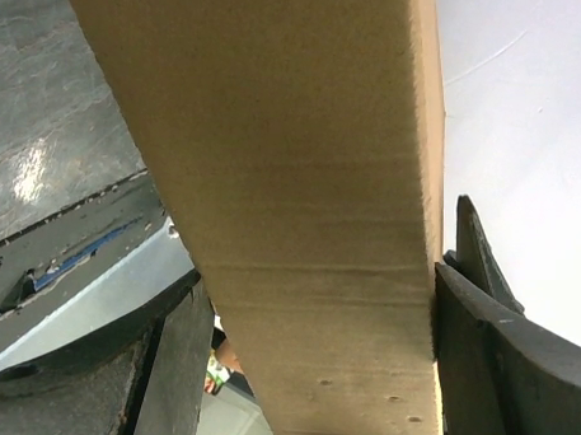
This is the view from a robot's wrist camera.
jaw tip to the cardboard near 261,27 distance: 8.0 centimeters
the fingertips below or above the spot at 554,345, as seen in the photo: above
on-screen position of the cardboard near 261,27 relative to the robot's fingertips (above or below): above
